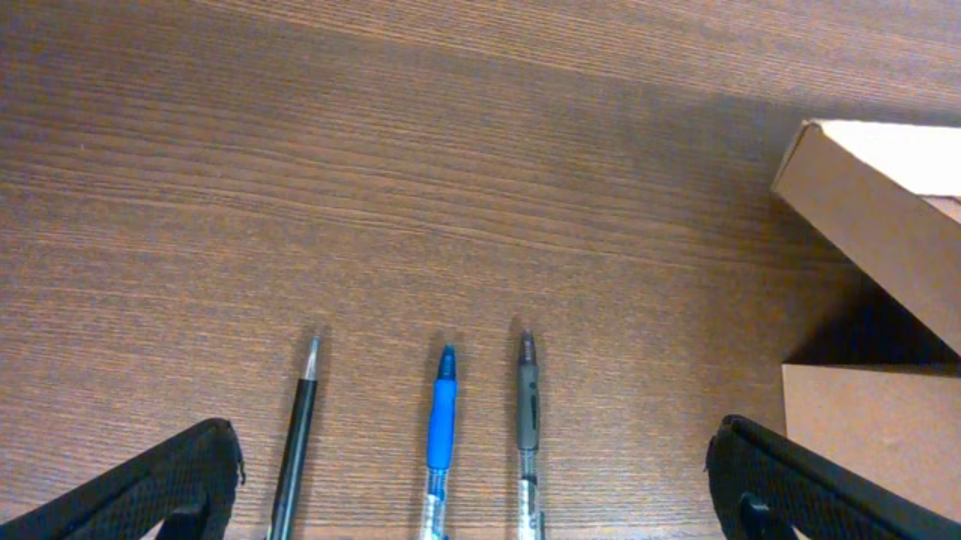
Exercise: find the lateral displacement from the fingertips to the pen near x=445, y=384. I need it in inches.
Left 0.7 inches.
How much more must the gripper move forward for its fingers to be level with the pen near x=445, y=384?
1) 2.5 inches 2) 4.5 inches
2) 4.5 inches
